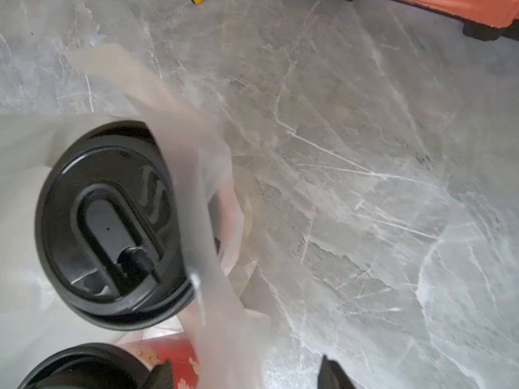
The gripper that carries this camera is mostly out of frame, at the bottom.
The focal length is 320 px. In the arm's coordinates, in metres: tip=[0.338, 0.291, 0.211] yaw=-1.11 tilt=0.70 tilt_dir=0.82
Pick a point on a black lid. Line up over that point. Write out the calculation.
Black lid: at (105, 222)
Spot straight below the gripper: (302, 304)
Offset right in the image ~ -0.063 m
Offset up in the image ~ 0.049 m
Image right, in the arm's axes = (cos(yaw), sin(yaw)) = (cos(-1.11), sin(-1.11)) = (0.445, -0.896)
Image up, in the arm's axes = (-sin(yaw), cos(yaw)) = (0.896, 0.445)
Move = offset right * image right + offset up * image up = -0.063 * (0.445, -0.896) + 0.049 * (0.896, 0.445) = (0.016, 0.078) m
Target = tip + move = (0.338, 0.291) + (0.016, 0.078) = (0.354, 0.369) m
Distance to move = sqrt(0.016**2 + 0.078**2) = 0.080 m
Lined up already (within 0.02 m)? 0.080 >= 0.02, so no
